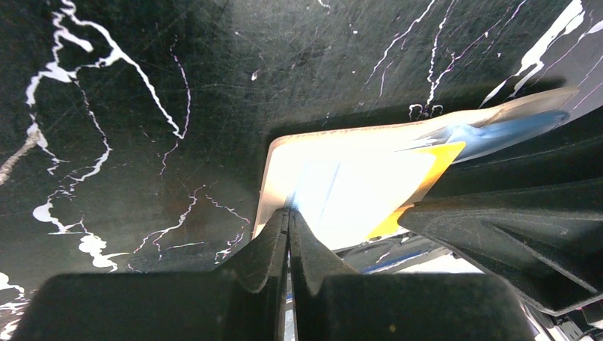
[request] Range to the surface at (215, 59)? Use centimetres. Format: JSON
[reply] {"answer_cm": 7.4}
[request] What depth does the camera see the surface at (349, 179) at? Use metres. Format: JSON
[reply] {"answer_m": 0.135}
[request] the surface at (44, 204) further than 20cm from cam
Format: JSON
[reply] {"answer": false}
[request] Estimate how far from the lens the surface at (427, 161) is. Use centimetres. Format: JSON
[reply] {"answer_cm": 14.3}
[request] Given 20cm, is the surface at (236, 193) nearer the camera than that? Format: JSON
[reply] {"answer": true}
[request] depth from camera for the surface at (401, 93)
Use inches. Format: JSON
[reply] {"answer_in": 4.5}
